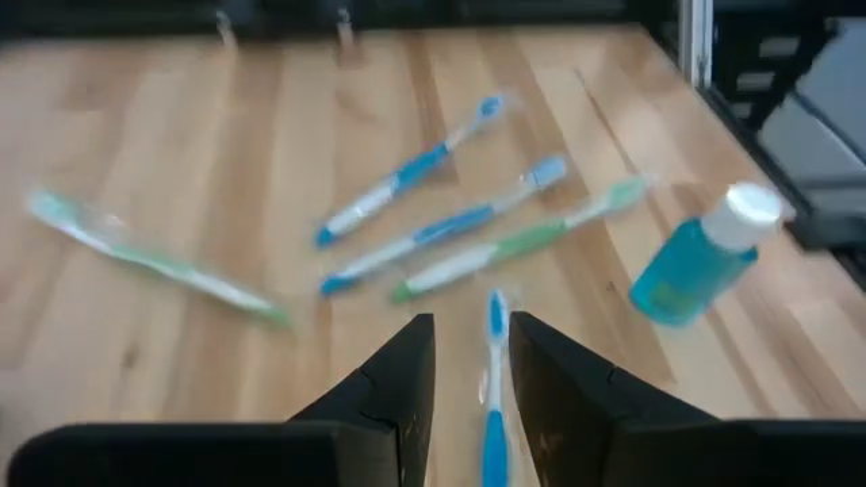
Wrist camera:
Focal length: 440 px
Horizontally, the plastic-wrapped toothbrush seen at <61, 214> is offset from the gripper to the left.
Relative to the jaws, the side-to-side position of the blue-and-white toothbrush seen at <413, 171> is 1 inch to the left.
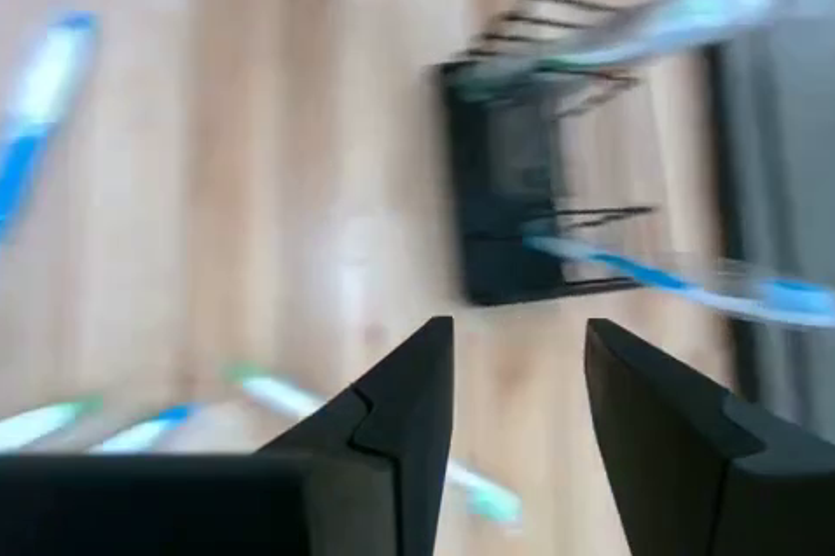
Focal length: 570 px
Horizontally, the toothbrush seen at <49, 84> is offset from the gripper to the left.
